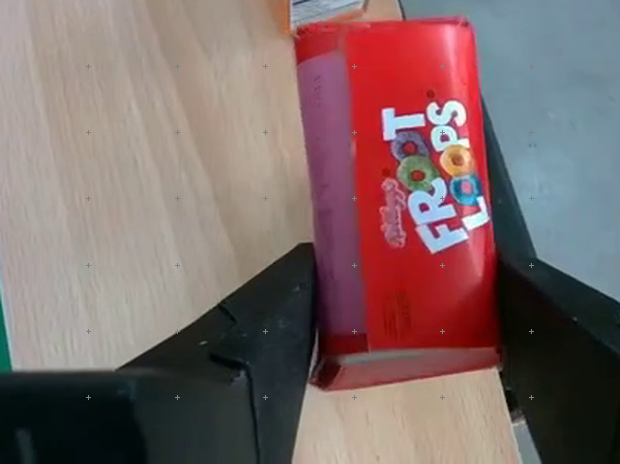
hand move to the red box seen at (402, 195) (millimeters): 4 to the left, then 21 up, then 8 back
